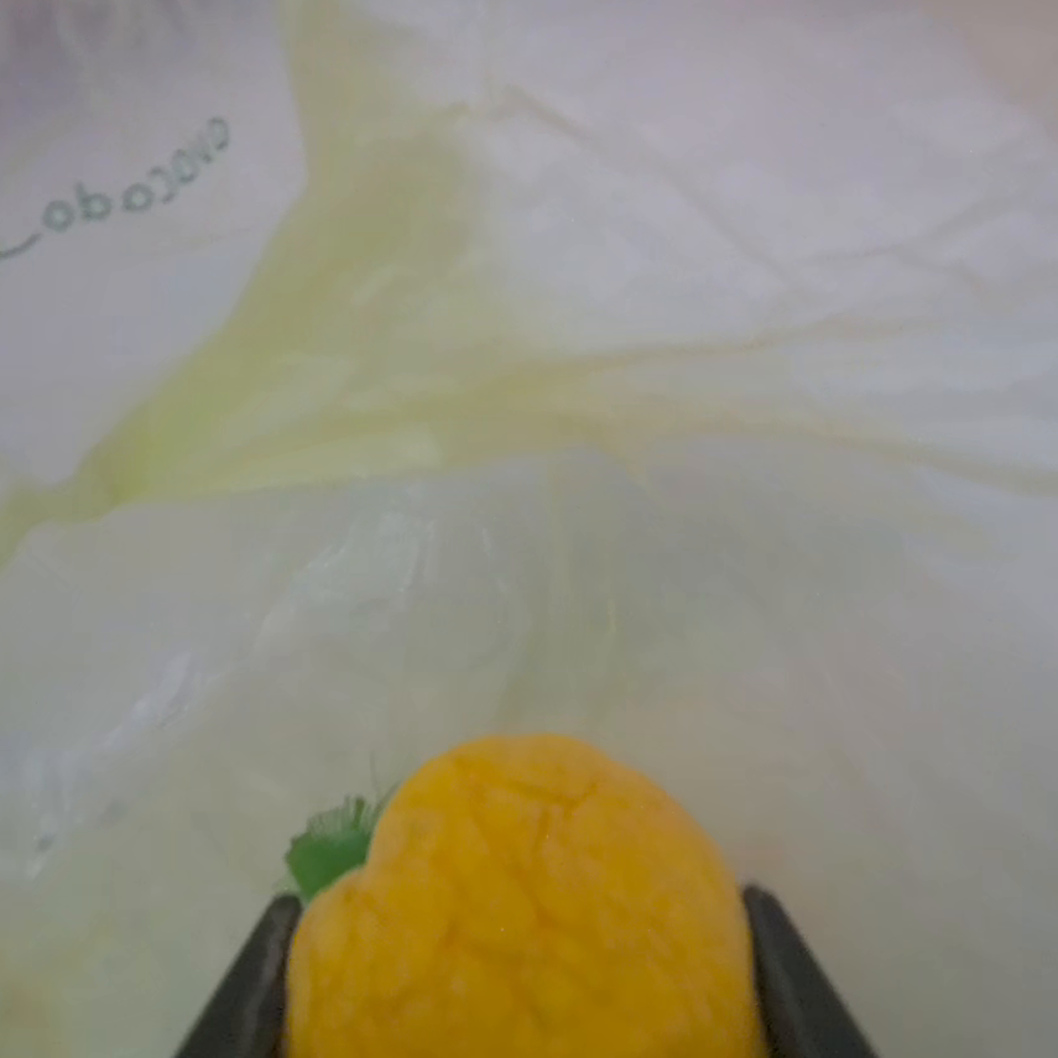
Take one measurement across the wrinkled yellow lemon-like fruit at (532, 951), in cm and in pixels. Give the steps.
Real size ≈ 4.5 cm
Edges: (291, 951), (750, 951)
Apparent size = 750 - 291 = 459 px
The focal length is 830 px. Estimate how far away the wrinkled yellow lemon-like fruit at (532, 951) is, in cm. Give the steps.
Depth = focal length * real size / apparent size = 830 * 4.5 / 459 = 8.1 cm
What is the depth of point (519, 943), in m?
0.079
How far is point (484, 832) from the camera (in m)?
0.086
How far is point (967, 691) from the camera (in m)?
0.149
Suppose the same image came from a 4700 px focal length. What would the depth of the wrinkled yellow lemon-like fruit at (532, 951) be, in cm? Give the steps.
Depth = focal length * real size / apparent size = 4700 * 4.5 / 459 = 46.1 cm
